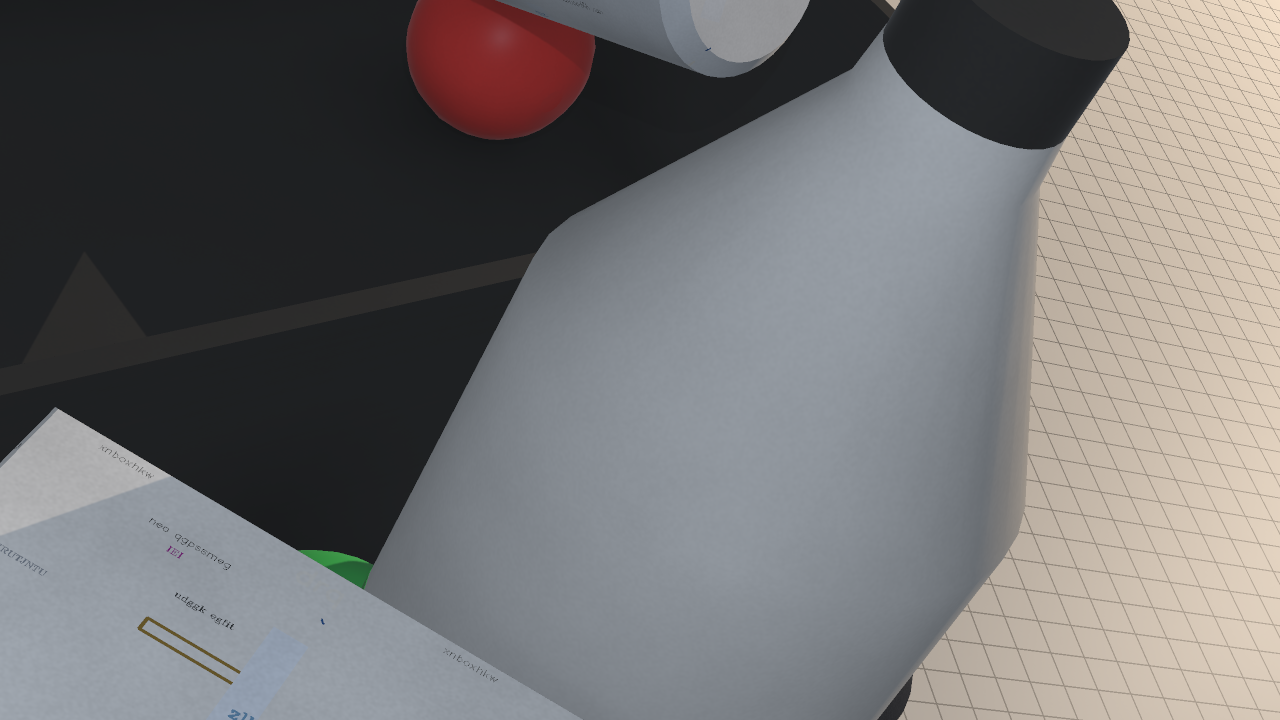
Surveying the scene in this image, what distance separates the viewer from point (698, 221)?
32.0 centimetres

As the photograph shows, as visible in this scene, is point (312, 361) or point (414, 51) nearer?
point (312, 361)

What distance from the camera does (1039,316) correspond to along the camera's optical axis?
33.51 inches

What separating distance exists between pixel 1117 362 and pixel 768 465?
56.4 cm

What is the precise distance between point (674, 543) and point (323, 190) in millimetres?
424

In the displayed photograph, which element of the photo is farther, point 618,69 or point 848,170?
point 618,69

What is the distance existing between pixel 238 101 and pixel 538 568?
1.424 ft

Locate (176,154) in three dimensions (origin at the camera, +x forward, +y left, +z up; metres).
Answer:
(0.699, 0.147, 0.065)

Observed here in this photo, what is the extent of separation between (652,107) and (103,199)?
0.689ft

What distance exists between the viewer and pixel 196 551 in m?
0.32

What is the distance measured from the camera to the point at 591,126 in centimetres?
81.0

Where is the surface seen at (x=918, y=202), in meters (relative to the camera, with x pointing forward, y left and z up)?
(0.306, -0.039, 0.022)

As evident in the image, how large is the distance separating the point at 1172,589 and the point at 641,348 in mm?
485

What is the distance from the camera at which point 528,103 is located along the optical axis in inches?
29.28

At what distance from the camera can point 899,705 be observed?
19.56 inches

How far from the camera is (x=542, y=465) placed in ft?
1.07

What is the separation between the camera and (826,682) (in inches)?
13.14

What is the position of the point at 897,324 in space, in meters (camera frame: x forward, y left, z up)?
(0.309, -0.036, 0.005)

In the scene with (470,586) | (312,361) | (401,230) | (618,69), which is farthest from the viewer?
(618,69)

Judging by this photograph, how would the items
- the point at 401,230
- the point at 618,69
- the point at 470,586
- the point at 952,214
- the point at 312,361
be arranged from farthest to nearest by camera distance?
1. the point at 618,69
2. the point at 401,230
3. the point at 312,361
4. the point at 470,586
5. the point at 952,214

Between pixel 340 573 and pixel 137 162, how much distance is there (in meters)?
0.23

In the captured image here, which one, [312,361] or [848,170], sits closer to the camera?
[848,170]

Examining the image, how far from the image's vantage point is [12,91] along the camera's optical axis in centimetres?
68.8
